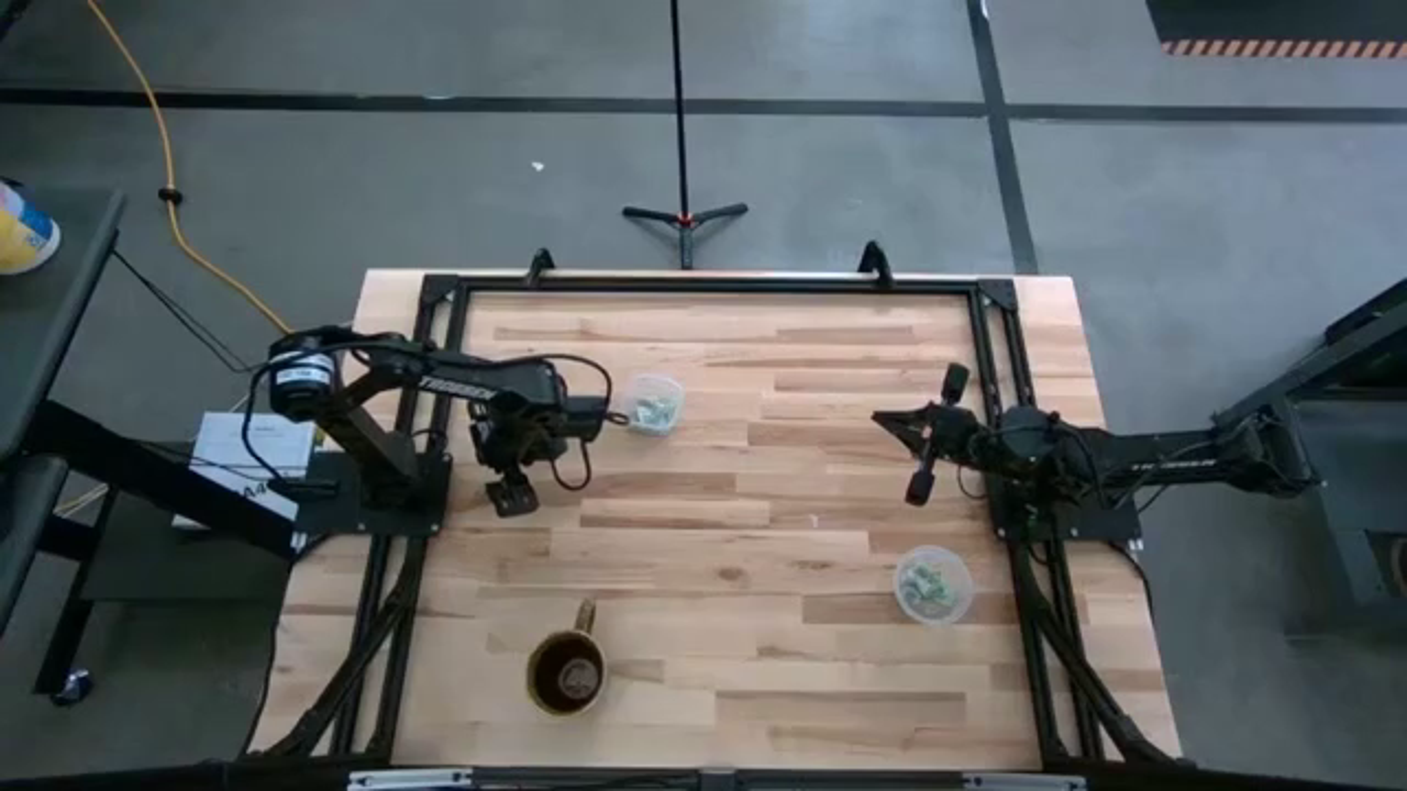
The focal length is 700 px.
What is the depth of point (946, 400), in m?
0.923
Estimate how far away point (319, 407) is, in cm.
68.7
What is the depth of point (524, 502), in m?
0.941
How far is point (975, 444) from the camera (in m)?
0.875
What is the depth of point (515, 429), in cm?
88.6
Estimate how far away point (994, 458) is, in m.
0.867
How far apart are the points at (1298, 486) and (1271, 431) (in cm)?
7.0
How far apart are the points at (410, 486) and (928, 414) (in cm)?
69.1
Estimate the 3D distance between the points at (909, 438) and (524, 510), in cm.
51.8
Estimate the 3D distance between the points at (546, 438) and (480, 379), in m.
0.222
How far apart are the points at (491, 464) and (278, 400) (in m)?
0.308
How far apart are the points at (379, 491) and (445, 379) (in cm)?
27.3
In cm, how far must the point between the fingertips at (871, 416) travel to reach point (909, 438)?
6.2
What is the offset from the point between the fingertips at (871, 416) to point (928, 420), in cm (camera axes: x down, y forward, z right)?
0.5, -3.6, 6.6
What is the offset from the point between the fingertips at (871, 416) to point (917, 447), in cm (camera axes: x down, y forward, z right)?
3.9, -4.2, 5.0
